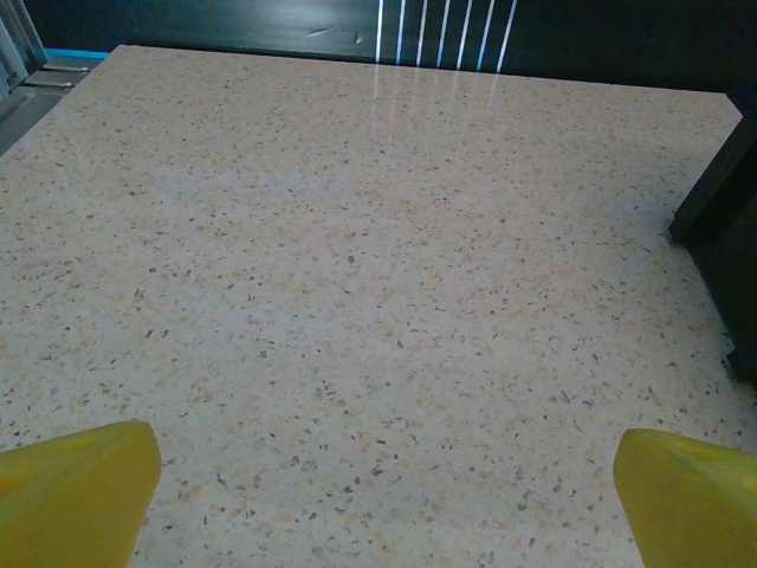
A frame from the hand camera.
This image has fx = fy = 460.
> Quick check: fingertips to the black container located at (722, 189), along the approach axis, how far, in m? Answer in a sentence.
For the fingertips to be even with the black container located at (722, 189), the arm must advance 0.161 m.
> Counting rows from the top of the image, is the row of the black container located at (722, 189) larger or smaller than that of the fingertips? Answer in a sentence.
The row number is smaller for the black container located at (722, 189).
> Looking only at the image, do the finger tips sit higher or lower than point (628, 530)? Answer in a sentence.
In the image, the finger tips appear higher than point (628, 530).
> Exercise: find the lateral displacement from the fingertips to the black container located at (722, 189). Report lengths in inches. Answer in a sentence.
Measured sideways from the fingers, the position of the black container located at (722, 189) is 6.6 in right.
